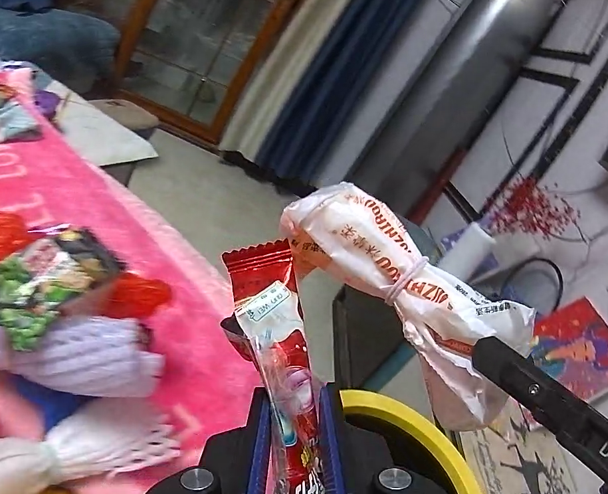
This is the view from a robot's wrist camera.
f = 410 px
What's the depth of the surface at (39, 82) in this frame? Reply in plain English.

92 centimetres from the camera.

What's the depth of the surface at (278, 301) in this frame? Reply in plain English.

The depth is 13 centimetres.

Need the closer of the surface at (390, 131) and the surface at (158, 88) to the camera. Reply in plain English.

The surface at (390, 131), it seems.

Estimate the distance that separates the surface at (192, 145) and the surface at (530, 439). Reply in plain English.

Just about 213 centimetres.

